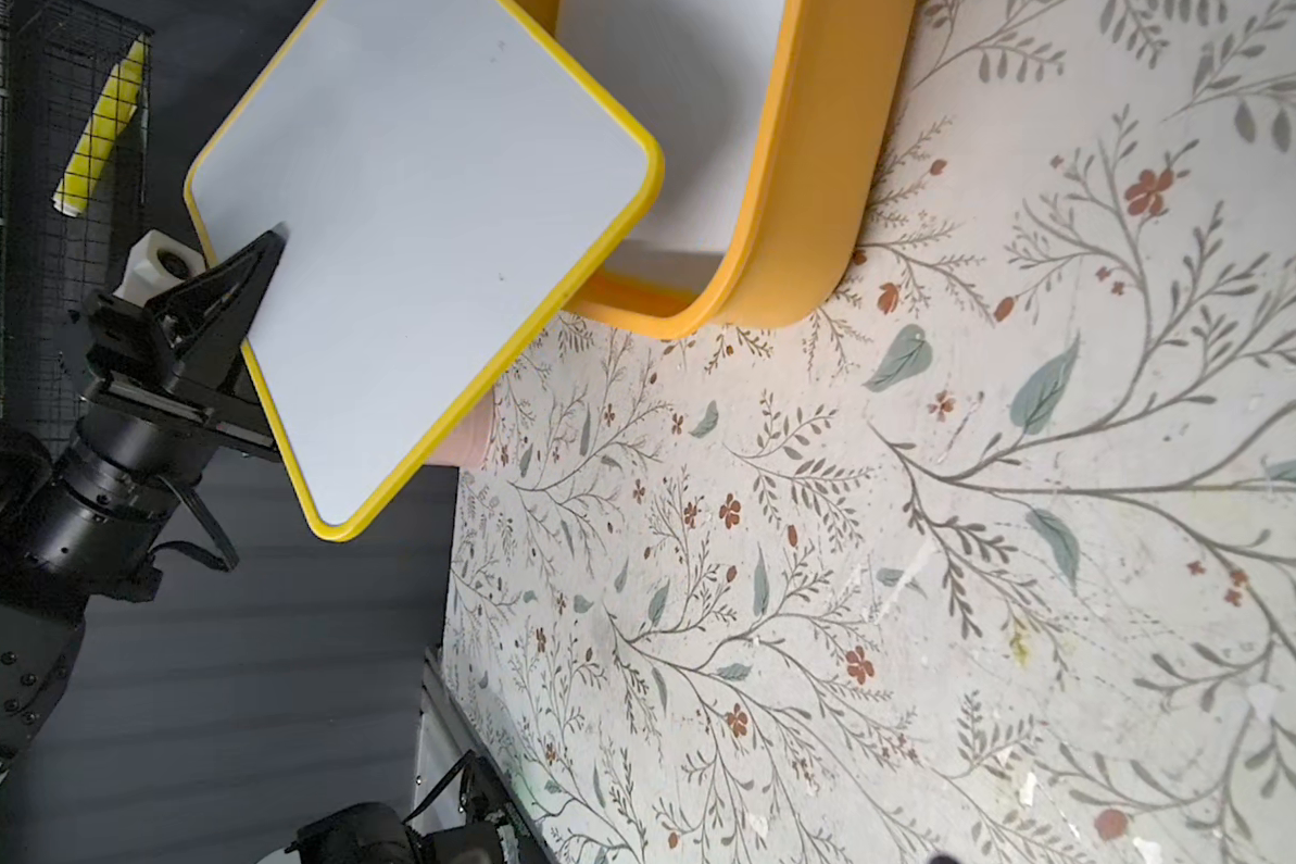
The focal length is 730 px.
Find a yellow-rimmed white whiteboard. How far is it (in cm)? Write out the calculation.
Location: (451, 175)
Edge pixels: (248, 363), (542, 32)
Size in the image = √((542 - 248)² + (363 - 32)²) = 443 px
Real size ≈ 20.4 cm
Depth = focal length · real size / size in the image = 730 · 20.4 / 443 = 33.6 cm
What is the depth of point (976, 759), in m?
0.251
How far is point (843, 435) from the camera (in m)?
0.308
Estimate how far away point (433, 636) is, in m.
0.817
